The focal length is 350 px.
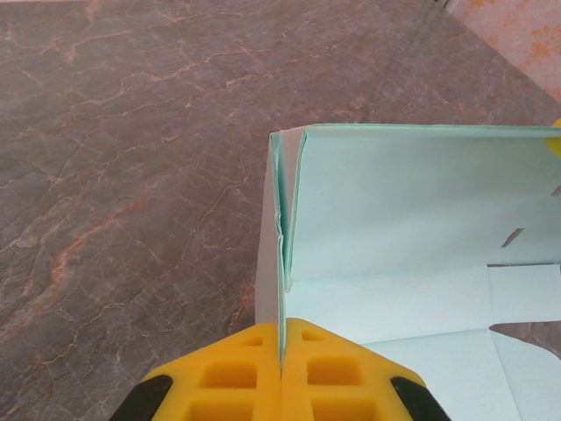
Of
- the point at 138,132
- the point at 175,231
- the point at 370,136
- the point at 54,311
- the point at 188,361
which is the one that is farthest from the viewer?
the point at 138,132

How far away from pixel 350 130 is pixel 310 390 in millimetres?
101

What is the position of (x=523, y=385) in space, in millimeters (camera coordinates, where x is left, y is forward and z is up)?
(-172, 237, -121)

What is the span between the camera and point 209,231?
241 mm

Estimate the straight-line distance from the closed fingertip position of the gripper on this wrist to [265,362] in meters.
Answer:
0.03

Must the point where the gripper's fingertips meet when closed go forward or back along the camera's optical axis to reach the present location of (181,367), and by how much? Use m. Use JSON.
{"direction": "back", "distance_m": 0.027}

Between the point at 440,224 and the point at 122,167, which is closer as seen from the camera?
the point at 440,224

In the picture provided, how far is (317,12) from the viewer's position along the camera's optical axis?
45.9 centimetres

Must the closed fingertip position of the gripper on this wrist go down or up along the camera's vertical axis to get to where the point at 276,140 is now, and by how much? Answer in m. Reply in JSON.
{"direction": "up", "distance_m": 0.063}

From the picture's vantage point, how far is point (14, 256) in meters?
0.20

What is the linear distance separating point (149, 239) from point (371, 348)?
0.16 m

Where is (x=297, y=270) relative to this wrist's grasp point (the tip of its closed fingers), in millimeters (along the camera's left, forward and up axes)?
(-12, 123, -2)

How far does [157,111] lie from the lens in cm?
28.8

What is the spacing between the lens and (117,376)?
0.18 metres

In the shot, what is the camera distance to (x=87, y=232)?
217 millimetres

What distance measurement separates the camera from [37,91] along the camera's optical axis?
0.27m

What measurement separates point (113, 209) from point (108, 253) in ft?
0.11

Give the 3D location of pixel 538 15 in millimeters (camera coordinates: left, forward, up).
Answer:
(-412, 538, 307)

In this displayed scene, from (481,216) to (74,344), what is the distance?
0.24 m

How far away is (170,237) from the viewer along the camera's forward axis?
230 mm

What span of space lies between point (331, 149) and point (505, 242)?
0.17m

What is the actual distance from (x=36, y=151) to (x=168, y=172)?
90 millimetres

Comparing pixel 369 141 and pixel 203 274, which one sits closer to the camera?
pixel 369 141

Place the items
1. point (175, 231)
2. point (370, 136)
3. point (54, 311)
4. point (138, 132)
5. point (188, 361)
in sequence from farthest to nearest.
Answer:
1. point (138, 132)
2. point (175, 231)
3. point (54, 311)
4. point (370, 136)
5. point (188, 361)

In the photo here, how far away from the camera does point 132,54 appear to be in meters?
0.32

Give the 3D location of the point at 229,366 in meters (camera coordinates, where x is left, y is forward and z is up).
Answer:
(0.010, 0.071, -0.032)

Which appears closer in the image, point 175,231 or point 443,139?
point 443,139
